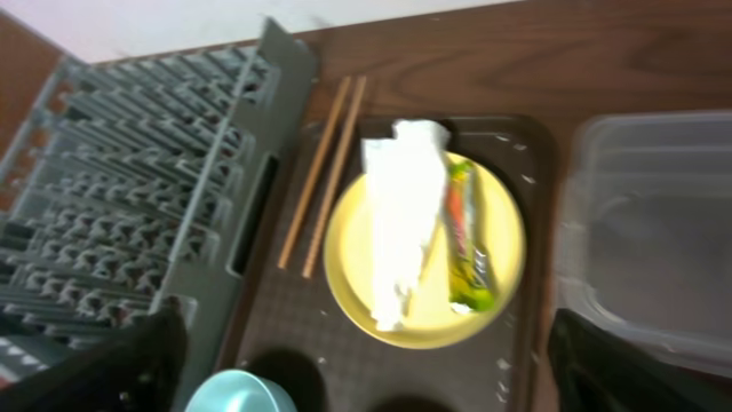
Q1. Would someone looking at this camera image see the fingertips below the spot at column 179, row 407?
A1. No.

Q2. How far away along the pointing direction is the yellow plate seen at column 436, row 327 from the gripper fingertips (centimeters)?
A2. The yellow plate is 18 centimeters ahead.

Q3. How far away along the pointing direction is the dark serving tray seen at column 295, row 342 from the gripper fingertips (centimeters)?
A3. The dark serving tray is 21 centimeters ahead.

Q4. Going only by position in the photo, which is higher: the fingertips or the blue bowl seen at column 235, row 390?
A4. The fingertips are higher in the photo.

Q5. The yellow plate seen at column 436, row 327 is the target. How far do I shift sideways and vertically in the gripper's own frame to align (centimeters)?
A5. It's 6 centimeters right and 16 centimeters down in the gripper's frame.

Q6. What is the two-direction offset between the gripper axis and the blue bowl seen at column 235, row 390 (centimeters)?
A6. The sideways and vertical offset from the gripper's axis to the blue bowl seen at column 235, row 390 is 13 centimeters left and 25 centimeters down.

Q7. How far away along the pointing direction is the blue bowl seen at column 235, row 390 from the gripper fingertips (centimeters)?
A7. The blue bowl is 19 centimeters ahead.

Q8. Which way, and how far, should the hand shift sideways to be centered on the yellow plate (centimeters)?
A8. Best guess: 6 centimeters right.

